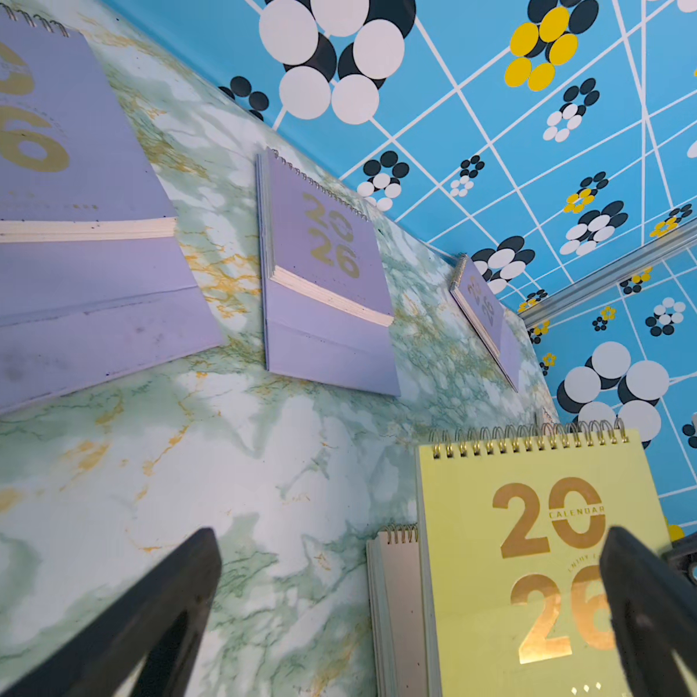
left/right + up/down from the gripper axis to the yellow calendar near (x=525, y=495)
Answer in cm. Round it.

Right 7 cm; down 10 cm

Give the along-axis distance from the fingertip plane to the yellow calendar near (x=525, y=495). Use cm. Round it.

Approximately 10 cm

